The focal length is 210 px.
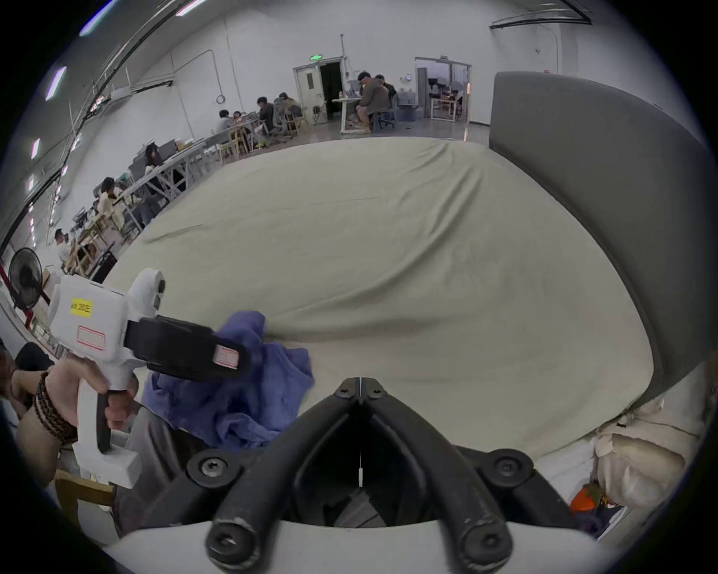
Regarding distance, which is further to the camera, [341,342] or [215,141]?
[215,141]

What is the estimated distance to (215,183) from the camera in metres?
0.909

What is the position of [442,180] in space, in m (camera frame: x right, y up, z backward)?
(0.264, 0.338, -0.586)

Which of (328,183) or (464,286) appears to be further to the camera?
(328,183)

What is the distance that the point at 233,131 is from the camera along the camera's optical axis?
330.4 centimetres

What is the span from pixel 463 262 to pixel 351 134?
169.26 inches

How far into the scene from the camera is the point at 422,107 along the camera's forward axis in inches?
181.31

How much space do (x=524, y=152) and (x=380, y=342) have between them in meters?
1.067

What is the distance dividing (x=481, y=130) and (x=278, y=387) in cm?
686.1

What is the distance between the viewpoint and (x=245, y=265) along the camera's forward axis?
1.346 feet

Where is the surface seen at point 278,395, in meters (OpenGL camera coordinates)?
(-0.098, -0.132, -0.225)

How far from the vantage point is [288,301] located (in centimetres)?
33.6

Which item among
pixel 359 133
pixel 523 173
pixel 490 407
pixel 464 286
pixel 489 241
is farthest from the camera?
pixel 359 133

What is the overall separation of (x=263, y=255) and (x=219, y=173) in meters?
1.180

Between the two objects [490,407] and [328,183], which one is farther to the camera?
[328,183]

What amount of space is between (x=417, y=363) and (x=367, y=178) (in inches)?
22.79

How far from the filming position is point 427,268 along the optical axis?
35.1cm

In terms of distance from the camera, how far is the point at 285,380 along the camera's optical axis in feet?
0.782

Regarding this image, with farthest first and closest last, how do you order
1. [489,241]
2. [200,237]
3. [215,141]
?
[215,141]
[200,237]
[489,241]

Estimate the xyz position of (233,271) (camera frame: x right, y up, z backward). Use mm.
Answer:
(-266, 34, -403)

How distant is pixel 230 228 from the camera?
0.526 metres

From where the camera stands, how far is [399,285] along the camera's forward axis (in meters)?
0.333

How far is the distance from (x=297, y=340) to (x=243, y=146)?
549.0cm
